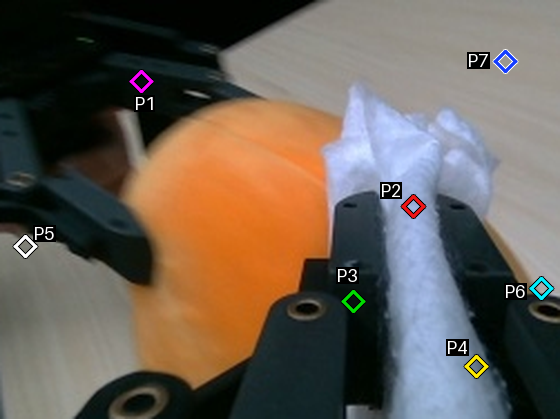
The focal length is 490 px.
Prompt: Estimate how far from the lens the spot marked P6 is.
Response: 22.0 centimetres

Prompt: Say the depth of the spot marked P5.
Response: 41.4 centimetres

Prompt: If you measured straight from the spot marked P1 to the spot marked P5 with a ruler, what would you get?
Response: 27.2 centimetres

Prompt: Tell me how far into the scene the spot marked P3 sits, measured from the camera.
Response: 7.4 centimetres

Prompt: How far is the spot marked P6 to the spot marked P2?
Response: 16.5 centimetres

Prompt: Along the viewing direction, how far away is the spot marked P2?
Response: 9.5 centimetres

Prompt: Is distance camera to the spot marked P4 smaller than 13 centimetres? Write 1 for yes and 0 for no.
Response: 1

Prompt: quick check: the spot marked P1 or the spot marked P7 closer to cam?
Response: the spot marked P1

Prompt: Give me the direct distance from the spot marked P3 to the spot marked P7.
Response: 38.0 centimetres

